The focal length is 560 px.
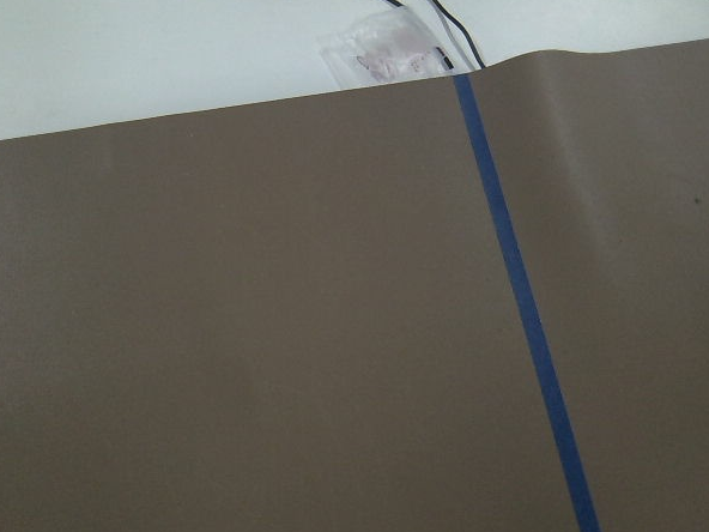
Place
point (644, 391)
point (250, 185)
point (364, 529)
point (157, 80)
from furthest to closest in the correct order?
point (157, 80), point (250, 185), point (644, 391), point (364, 529)

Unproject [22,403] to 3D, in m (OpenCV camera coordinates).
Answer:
(-0.181, 0.075, 0.299)

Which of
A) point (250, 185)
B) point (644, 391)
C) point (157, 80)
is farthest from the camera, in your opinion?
point (157, 80)

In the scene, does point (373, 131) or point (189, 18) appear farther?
point (189, 18)

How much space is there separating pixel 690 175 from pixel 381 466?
0.257 meters

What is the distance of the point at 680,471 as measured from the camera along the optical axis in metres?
0.283

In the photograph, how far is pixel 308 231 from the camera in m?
0.333

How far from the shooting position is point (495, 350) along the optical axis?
30.7 cm

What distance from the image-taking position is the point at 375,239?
0.331 meters

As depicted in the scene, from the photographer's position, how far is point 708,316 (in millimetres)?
311

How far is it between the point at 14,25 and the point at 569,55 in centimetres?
48.4

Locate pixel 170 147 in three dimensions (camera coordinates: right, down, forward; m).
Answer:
(-0.117, -0.075, 0.354)

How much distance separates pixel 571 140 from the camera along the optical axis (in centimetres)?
35.2

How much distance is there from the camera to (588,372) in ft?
0.989

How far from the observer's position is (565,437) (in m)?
0.290

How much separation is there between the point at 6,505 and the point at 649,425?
336 millimetres

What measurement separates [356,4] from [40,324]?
1.284ft

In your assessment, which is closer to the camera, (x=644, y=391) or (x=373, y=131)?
(x=644, y=391)

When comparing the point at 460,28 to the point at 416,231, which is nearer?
the point at 416,231

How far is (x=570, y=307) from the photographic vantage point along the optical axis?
1.030 ft

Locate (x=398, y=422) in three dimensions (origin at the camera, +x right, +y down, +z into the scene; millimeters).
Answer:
(23, 83, 294)

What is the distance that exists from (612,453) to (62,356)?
30.1cm

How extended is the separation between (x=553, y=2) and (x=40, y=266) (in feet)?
1.617
